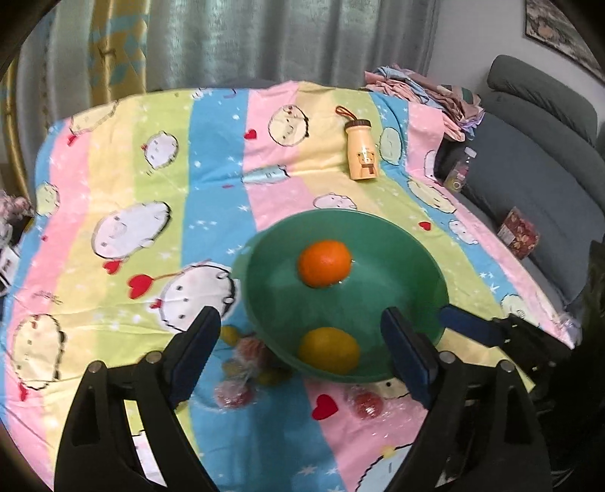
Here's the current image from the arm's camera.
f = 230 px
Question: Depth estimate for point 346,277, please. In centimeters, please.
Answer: 26.9 cm

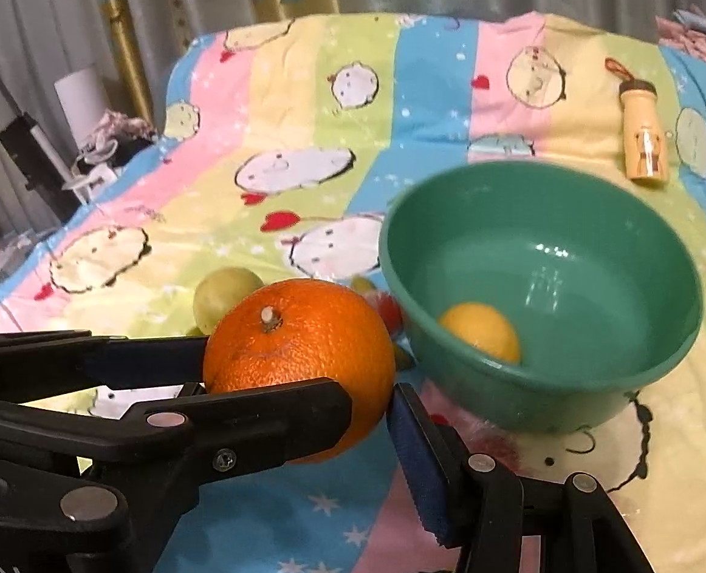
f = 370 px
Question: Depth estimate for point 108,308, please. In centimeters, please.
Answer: 30.3 cm

